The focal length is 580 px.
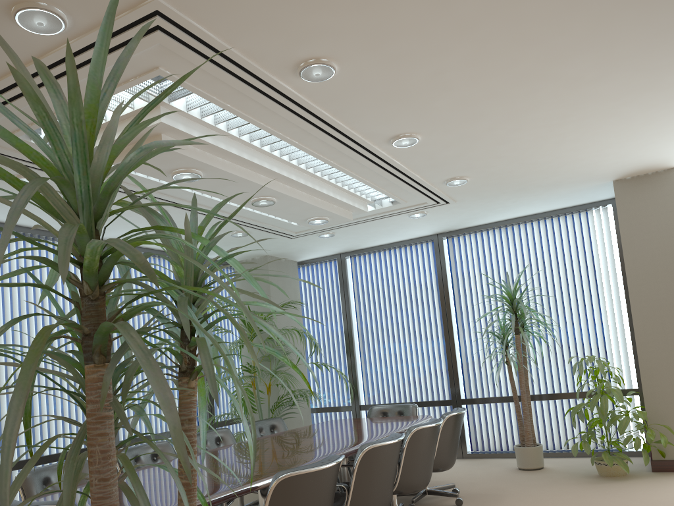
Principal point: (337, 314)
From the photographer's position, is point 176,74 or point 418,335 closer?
point 176,74

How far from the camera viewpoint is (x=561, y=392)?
728 centimetres

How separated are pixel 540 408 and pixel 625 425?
168 cm

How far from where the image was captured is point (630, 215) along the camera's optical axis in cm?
607

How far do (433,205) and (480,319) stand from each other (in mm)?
2052

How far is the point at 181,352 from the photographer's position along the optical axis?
125 cm

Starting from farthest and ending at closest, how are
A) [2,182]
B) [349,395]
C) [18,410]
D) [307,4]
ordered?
[349,395], [2,182], [307,4], [18,410]

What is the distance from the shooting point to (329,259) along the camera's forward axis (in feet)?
28.8

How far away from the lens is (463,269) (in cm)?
793

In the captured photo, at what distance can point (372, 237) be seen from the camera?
779 centimetres

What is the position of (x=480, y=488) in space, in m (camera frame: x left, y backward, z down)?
(-1.46, -5.90, 1.76)

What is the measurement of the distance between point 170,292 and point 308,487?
210 cm

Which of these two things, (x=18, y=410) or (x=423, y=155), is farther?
(x=423, y=155)

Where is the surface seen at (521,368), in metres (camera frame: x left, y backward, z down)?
(-2.10, -6.59, 0.61)

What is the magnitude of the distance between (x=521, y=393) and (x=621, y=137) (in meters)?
2.96

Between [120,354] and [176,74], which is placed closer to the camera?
[120,354]

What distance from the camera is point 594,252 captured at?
7123 millimetres

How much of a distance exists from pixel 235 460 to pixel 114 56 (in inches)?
109

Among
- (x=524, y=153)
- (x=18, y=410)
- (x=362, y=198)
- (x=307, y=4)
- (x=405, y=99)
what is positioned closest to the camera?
(x=18, y=410)

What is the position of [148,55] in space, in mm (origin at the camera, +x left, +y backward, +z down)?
(967, -2976, -1331)

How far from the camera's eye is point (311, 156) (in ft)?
15.6

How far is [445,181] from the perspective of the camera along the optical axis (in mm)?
5611

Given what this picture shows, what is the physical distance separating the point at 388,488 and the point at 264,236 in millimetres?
4073
